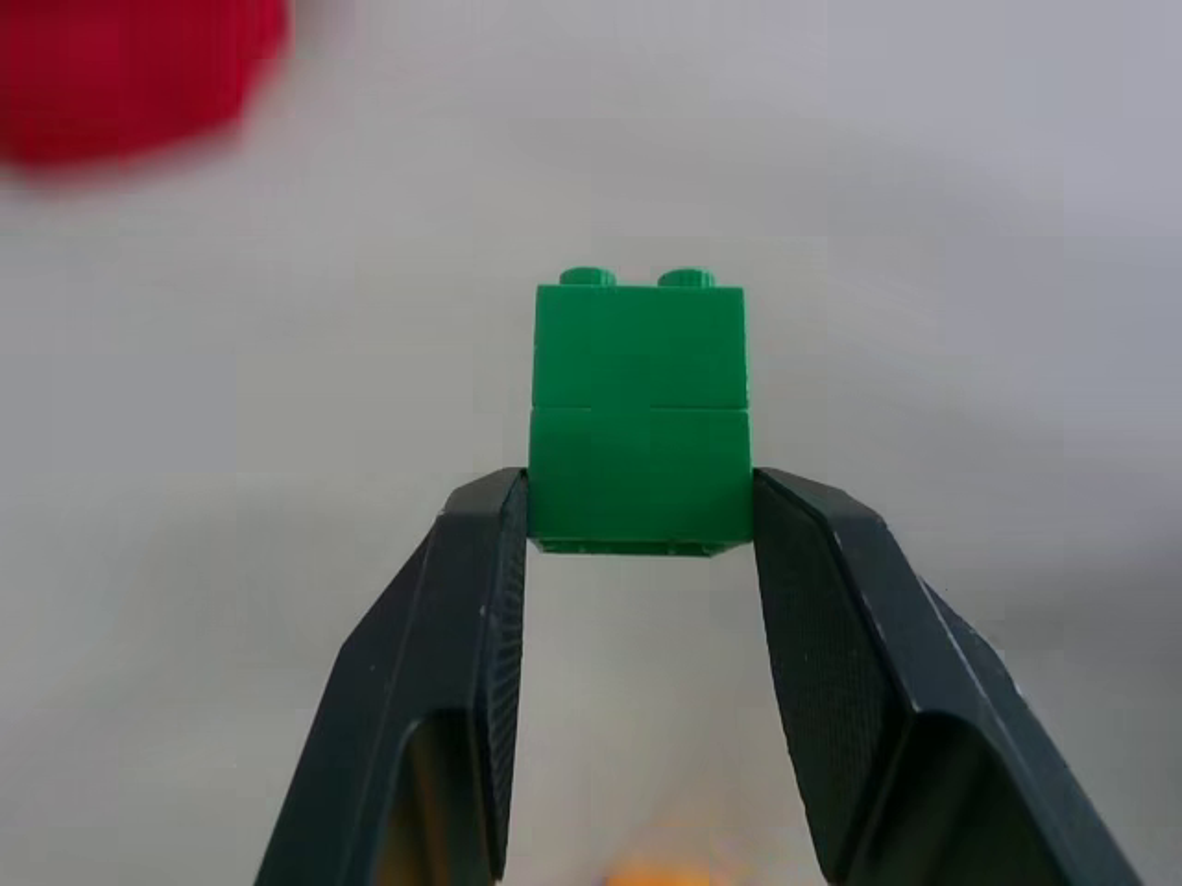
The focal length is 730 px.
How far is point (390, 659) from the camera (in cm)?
6.4
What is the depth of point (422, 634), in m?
0.065
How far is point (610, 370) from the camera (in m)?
0.101
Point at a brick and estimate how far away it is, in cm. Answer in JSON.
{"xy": [641, 416], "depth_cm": 9.9}
